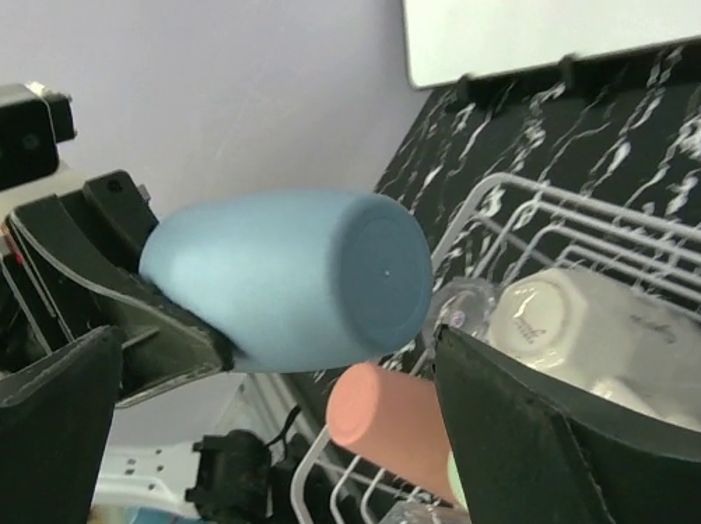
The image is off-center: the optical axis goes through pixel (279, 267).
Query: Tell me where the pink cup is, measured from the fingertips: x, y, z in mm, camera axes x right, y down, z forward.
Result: (70, 78, 210)
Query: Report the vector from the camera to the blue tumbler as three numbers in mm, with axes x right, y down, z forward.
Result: (10, 3, 165)
